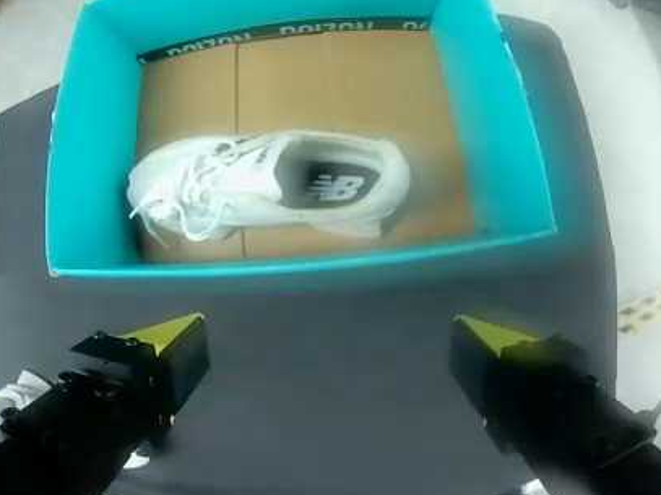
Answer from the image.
- Laying a cloth over one half of the frame, right or left, which half leaves the shoe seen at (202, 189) covered?
- left
- If a crop mistakenly cut the shoe out of the photo, which half was removed, left or right?
- left
